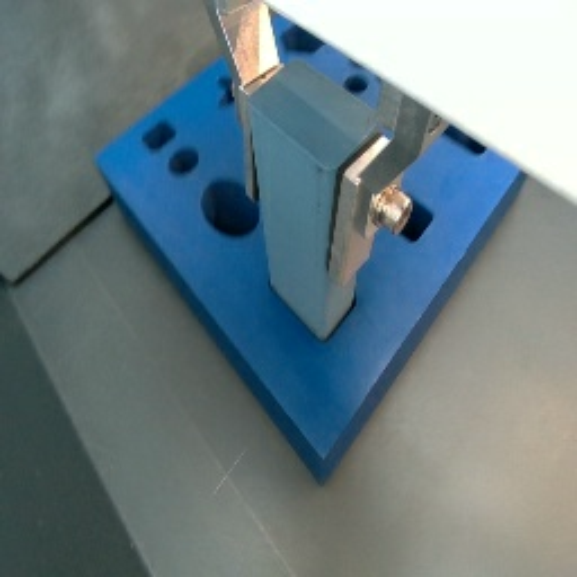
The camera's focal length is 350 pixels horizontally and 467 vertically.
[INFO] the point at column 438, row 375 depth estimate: 8.4 inches
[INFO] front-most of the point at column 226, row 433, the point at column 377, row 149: the point at column 377, row 149
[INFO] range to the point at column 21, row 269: 10.9 inches
